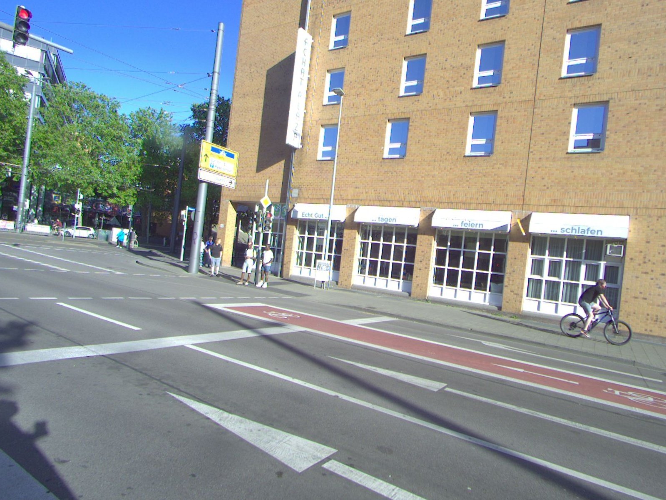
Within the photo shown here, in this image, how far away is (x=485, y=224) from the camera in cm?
1598

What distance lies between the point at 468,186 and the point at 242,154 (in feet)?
45.2

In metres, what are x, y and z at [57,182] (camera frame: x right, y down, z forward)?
(-35.51, -8.34, 55.32)

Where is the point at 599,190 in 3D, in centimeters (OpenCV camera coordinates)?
(948, -204, 1418)

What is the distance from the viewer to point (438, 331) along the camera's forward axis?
36.8ft

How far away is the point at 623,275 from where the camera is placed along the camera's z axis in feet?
44.9

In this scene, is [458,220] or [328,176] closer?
[458,220]

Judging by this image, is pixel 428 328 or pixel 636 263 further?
pixel 636 263

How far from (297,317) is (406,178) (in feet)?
33.3

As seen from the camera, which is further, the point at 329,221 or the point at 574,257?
the point at 329,221

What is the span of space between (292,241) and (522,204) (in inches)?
451

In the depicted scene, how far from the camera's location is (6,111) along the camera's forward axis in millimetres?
49273

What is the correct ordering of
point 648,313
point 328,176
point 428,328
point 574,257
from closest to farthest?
point 428,328 → point 648,313 → point 574,257 → point 328,176

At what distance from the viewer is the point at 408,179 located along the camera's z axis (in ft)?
60.4

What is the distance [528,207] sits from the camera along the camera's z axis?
1548 centimetres

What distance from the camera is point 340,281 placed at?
20.0 m

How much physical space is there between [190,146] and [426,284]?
4416 centimetres

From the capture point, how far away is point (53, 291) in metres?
9.84

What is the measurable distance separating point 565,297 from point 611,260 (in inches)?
76.9

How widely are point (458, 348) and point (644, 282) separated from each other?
8.90 metres

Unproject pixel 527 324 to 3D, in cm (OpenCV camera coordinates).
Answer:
(683, 251, 1401)

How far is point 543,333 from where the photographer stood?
1223 cm

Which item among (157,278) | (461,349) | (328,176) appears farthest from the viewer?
(328,176)
